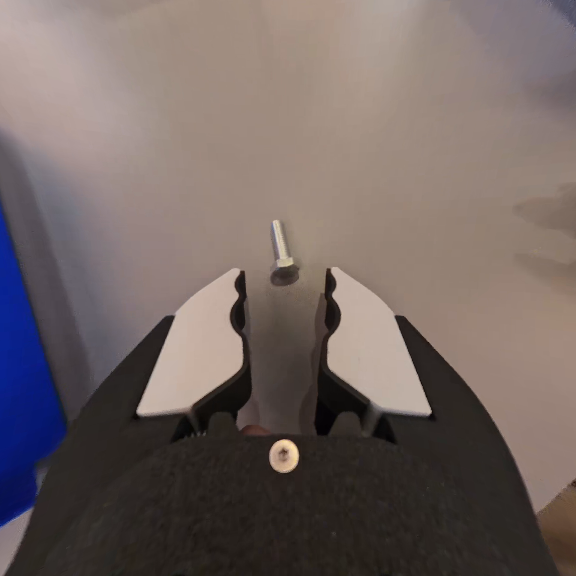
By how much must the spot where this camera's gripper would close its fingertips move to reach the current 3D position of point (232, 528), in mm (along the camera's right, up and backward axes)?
(-8, -49, 103)

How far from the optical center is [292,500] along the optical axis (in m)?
0.04

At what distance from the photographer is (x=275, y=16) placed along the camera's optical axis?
0.713 feet

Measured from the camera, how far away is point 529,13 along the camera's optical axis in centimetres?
22.1

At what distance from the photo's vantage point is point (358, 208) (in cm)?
17.6

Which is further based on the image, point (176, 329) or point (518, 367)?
point (518, 367)

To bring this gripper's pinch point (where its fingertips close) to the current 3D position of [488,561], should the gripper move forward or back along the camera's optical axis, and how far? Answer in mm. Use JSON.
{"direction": "back", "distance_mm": 106}

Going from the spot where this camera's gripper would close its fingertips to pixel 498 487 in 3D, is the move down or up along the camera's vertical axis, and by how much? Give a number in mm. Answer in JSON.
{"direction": "down", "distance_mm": 49}

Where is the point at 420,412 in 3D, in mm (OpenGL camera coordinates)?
(33, -31, -61)

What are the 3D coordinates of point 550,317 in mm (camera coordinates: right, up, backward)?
(173, -19, -159)

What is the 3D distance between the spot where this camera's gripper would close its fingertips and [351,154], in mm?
114

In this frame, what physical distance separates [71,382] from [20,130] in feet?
0.65

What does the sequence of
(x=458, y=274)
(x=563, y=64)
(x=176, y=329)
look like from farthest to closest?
(x=563, y=64), (x=458, y=274), (x=176, y=329)

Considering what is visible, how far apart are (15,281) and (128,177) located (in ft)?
0.32

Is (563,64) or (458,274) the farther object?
(563,64)

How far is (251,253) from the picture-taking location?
168 mm

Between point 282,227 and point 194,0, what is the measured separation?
0.792 feet

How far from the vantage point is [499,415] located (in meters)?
0.15

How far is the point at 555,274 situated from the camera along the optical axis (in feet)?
0.55

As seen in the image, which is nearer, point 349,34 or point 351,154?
point 351,154

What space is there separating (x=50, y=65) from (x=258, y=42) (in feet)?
0.58

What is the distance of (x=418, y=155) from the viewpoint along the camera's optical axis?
18.6cm

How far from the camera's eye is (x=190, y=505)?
0.140ft

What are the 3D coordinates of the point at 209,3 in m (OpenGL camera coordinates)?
(-0.071, 0.259, -0.220)

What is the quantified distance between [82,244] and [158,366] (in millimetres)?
150

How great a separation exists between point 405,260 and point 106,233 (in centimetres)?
21.0

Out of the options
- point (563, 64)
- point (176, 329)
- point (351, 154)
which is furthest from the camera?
point (563, 64)
